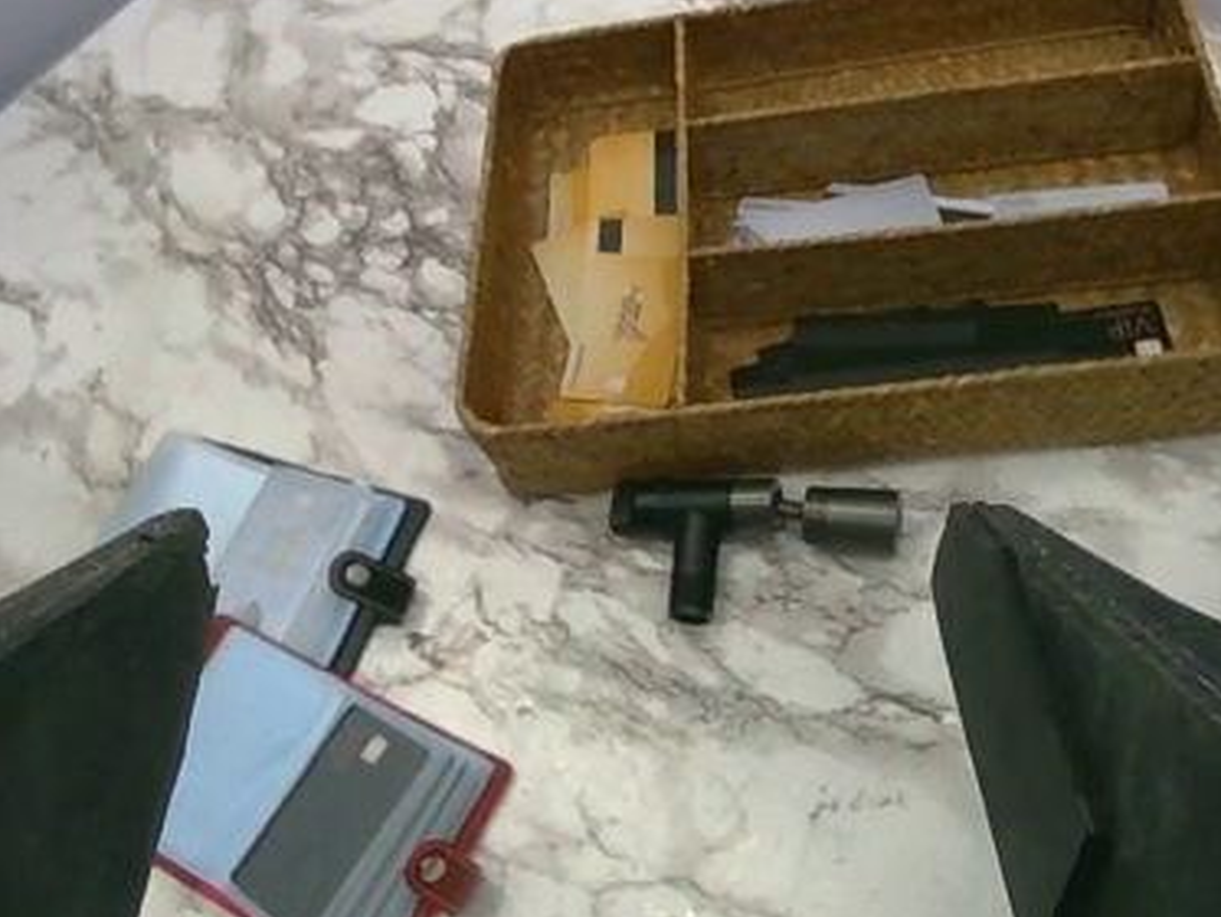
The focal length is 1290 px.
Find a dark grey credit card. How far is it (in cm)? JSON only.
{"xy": [355, 781], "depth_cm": 53.0}
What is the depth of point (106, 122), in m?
0.84
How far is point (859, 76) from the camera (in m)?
0.71
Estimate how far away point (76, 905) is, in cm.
11.3
